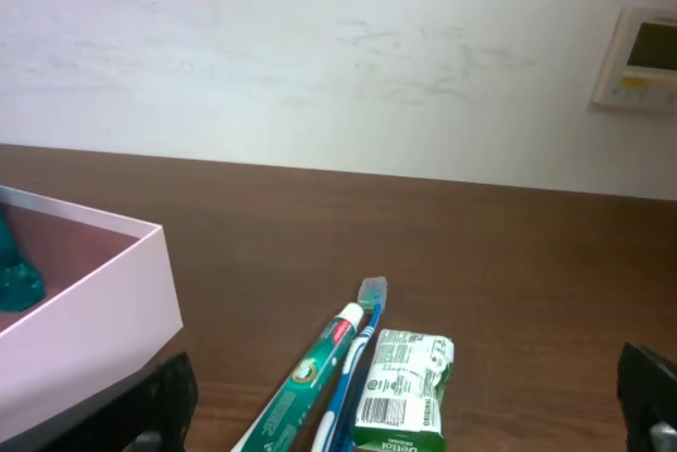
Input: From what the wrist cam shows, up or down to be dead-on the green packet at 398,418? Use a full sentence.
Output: In the camera picture, the vertical way to aim at the green packet at 398,418 is down.
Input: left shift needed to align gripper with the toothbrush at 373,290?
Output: yep
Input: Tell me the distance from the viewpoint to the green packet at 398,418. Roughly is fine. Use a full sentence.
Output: The green packet at 398,418 lies at roughly 24 centimeters from the camera.
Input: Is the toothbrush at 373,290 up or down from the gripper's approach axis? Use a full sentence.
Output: To aim directly at the toothbrush at 373,290, the end effector must shift, in its own frame, down.
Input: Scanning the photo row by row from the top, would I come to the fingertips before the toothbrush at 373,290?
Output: Nope.
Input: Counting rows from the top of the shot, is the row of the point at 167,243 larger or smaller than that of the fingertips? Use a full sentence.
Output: The row number is smaller for the point at 167,243.
